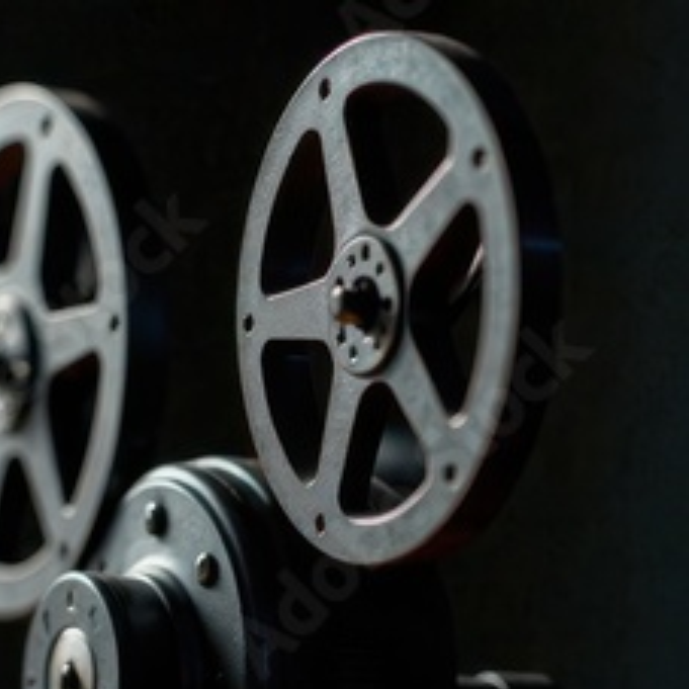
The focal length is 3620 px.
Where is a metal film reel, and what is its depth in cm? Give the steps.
Location: (396, 302)
Endpoints: (383, 563), (408, 34)
Apparent size = √((408 - 383)² + (563 - 34)²) = 530 px
Real size ≈ 16.7 cm
Distance = focal length × real size / apparent size = 3620 × 16.7 / 530 = 114.1 cm
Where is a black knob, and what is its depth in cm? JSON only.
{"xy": [110, 681], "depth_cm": 121.7}
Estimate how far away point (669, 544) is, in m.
1.531
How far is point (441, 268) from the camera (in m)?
1.129
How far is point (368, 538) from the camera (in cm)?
114.1
